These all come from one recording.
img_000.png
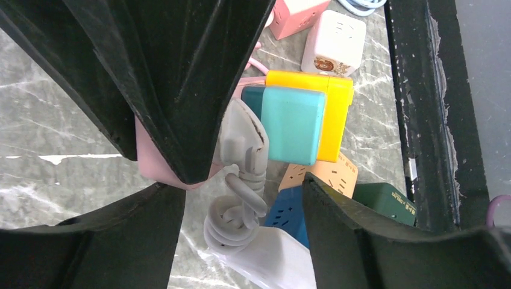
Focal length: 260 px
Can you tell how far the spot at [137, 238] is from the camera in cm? Roughly 8.6 centimeters from the viewpoint.
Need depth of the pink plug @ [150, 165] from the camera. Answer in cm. 10.9 centimeters, roughly.
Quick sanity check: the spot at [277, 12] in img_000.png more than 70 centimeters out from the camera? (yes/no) No
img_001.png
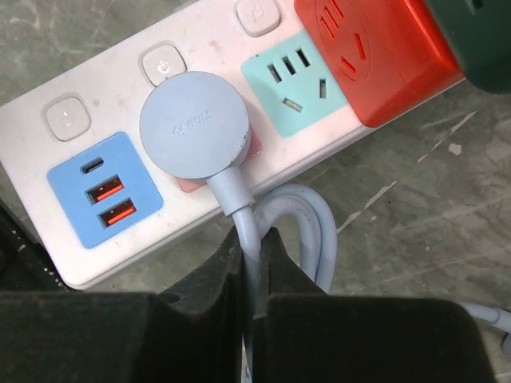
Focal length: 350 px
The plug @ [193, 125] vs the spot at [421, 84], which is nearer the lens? The spot at [421, 84] is the nearer one.
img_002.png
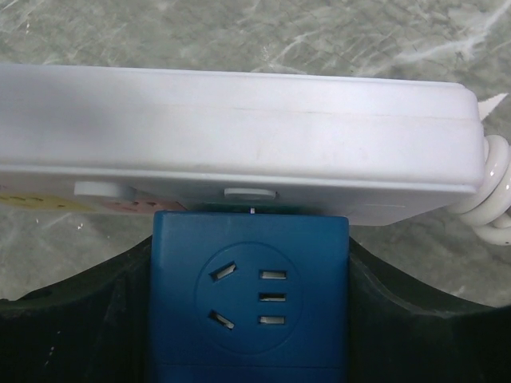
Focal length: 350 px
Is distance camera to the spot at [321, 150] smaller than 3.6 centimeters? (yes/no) No
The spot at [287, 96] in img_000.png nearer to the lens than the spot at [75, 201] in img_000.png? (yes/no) Yes
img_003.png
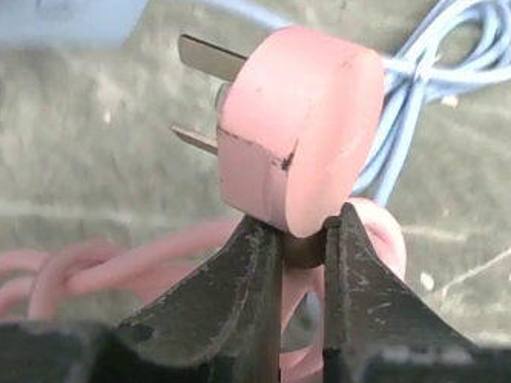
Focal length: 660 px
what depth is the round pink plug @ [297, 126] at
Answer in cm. Roughly 10.6 centimeters from the viewpoint.
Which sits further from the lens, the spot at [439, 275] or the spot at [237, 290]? That's the spot at [439, 275].
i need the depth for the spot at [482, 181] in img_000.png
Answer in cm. 36.0 centimeters, roughly.
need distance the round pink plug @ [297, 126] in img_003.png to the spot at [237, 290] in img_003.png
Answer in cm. The distance is about 2.8 centimeters.
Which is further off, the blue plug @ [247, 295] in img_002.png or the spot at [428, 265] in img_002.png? The spot at [428, 265] in img_002.png, I'd say.
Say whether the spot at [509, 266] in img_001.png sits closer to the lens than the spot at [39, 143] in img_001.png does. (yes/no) No
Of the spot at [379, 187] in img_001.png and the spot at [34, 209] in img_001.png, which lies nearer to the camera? The closer one is the spot at [34, 209] in img_001.png.
